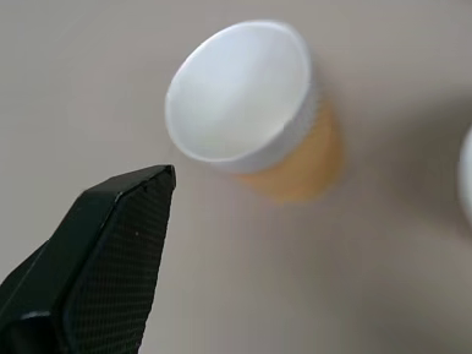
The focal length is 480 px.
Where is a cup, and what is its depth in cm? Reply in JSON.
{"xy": [250, 112], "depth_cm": 23.4}
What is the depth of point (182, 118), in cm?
21.9
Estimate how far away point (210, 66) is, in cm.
23.5
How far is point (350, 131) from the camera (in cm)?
28.0
